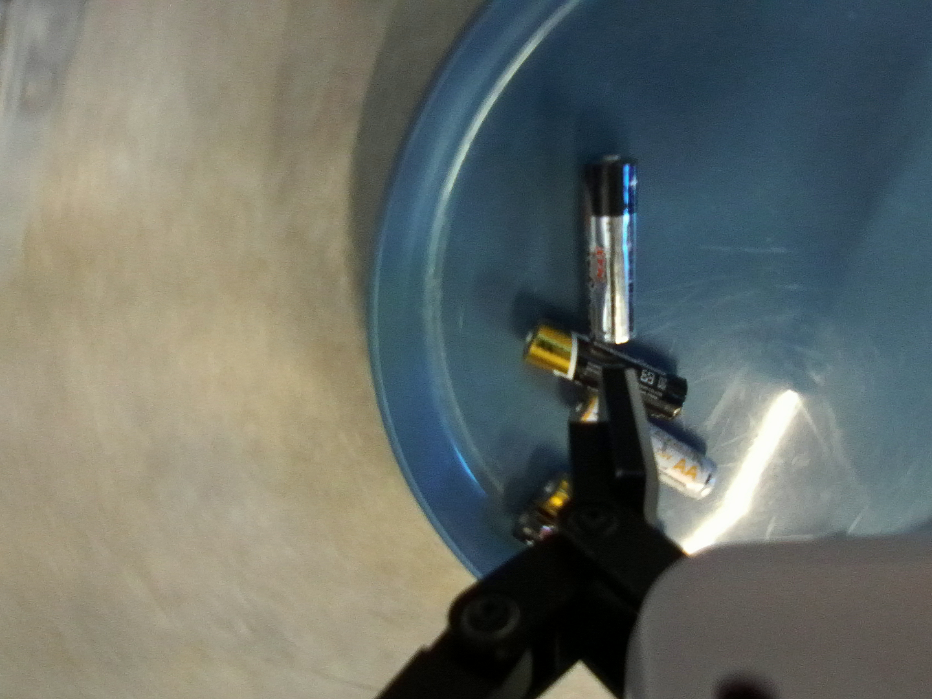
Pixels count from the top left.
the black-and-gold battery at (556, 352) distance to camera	19cm
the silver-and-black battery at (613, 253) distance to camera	19cm
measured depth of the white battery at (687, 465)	21cm
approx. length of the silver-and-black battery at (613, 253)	5cm
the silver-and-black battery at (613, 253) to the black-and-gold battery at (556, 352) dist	3cm
